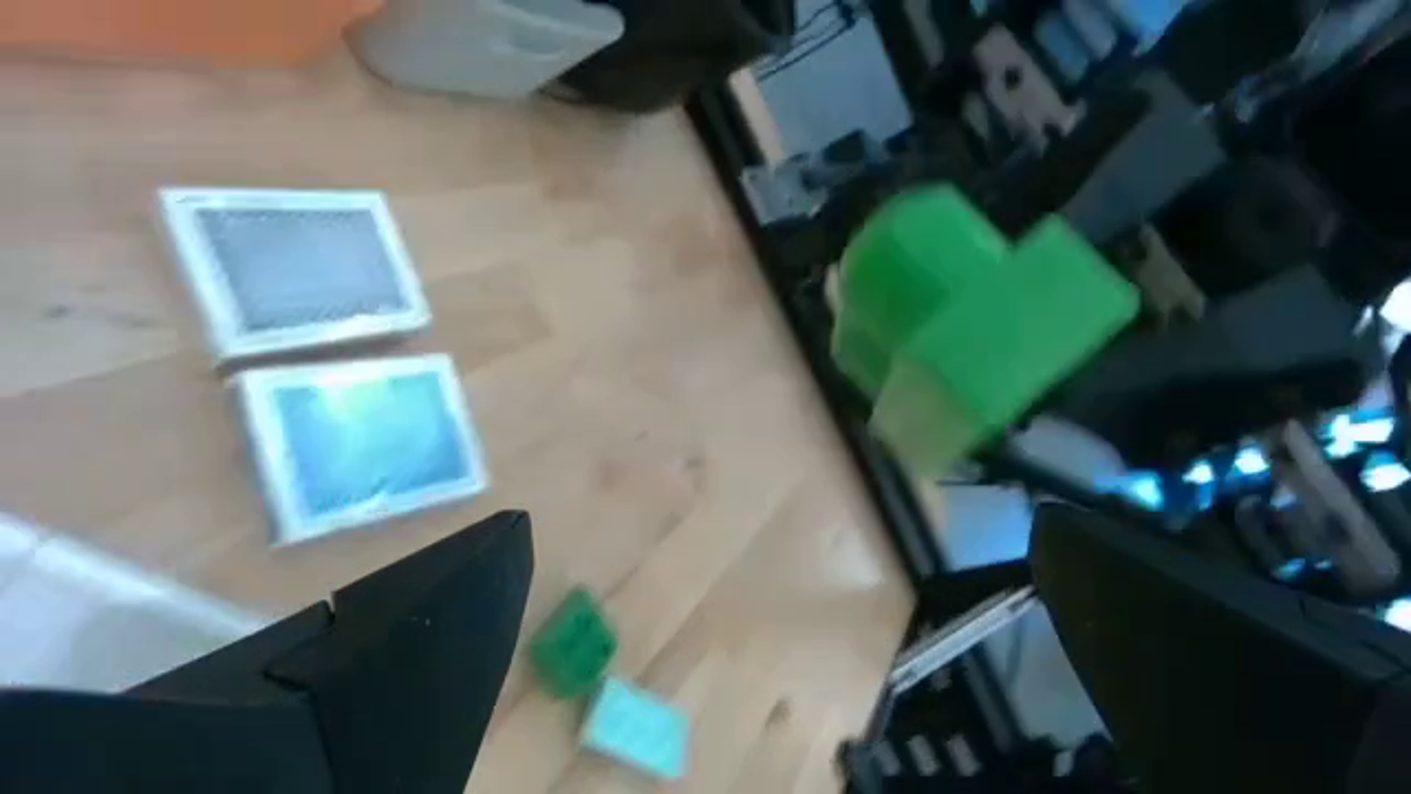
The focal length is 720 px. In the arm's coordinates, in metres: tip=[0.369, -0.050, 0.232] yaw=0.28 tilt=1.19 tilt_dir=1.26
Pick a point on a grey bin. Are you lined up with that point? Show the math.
Grey bin: pixel (488, 47)
Spot straight below the gripper: (156, 677)
Offset right in the picture ≈ 0.025 m
Offset up in the picture ≈ 0.307 m
Picture right, in the arm's axes = (cos(yaw), sin(yaw)) = (cos(0.28), sin(0.28)) = (0.961, 0.276)
Picture up, in the arm's axes = (-sin(yaw), cos(yaw)) = (-0.276, 0.961)
Move = offset right × picture right + offset up × picture up = 0.025 × (0.961, 0.276) + 0.307 × (-0.276, 0.961) = (-0.061, 0.302) m
Goal = tip + move = (0.369, -0.050) + (-0.061, 0.302) = (0.308, 0.252) m
Distance to move = √((-0.061)² + 0.302²) = 0.308 m
Lined up (within 0.02 m)? 0.308 ≥ 0.02, so no
